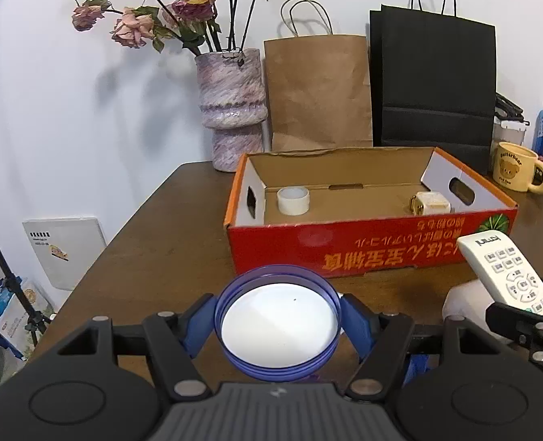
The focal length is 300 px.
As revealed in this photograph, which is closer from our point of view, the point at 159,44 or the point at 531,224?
the point at 531,224

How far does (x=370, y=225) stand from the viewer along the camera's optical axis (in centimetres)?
26.1

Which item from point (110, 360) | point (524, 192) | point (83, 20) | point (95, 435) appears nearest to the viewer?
point (95, 435)

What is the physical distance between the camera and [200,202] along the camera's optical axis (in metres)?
0.478

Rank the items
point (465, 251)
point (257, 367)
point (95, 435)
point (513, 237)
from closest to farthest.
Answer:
point (95, 435)
point (257, 367)
point (465, 251)
point (513, 237)

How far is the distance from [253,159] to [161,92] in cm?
34.4

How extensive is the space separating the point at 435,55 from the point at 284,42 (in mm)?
288

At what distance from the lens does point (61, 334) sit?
0.240 meters

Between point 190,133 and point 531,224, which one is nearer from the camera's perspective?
point 531,224

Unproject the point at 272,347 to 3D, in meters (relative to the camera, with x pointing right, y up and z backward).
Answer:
(0.000, -0.059, -0.132)

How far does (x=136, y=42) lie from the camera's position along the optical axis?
38.1 cm

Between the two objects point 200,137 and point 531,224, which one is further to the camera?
point 200,137

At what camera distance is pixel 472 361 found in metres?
0.059

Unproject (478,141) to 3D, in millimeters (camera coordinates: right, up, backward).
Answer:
(415, 161, -487)

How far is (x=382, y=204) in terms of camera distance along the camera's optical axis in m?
0.426

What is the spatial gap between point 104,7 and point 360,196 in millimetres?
591

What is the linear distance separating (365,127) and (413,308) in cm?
39.9

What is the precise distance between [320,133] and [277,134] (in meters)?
0.090

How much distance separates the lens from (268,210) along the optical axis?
429mm

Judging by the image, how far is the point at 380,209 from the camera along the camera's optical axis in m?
0.414

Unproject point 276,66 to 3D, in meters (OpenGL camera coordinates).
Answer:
(0.009, 0.302, -0.539)

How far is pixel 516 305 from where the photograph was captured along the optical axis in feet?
0.405
